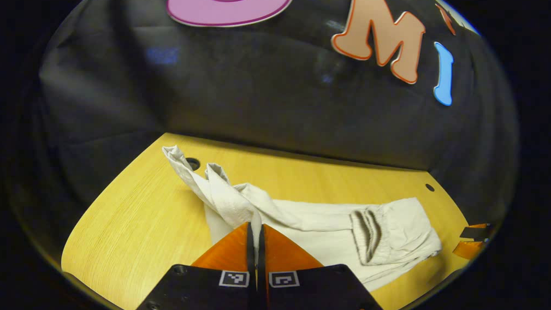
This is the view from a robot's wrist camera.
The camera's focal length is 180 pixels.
The point at x=361, y=127 or the point at x=274, y=102, which one's closer?
the point at x=274, y=102

Which is the more distant of the point at x=253, y=44 and the point at x=243, y=214?
the point at x=253, y=44

Depth reading at the point at x=208, y=159? No need to be exact.
~414 millimeters

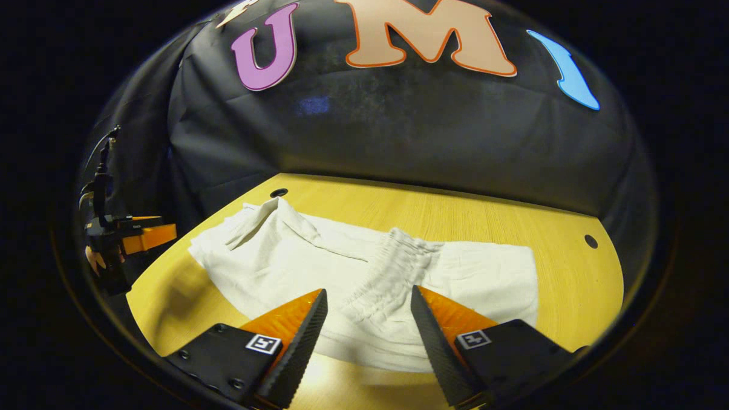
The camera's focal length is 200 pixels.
The point at x=278, y=178 or the point at x=319, y=129, which one's closer?
the point at x=319, y=129

Which is the more distant of the point at x=372, y=143 and the point at x=411, y=86?
the point at x=372, y=143

Depth reading at the point at x=504, y=202? No need to be exact.
~184 millimeters

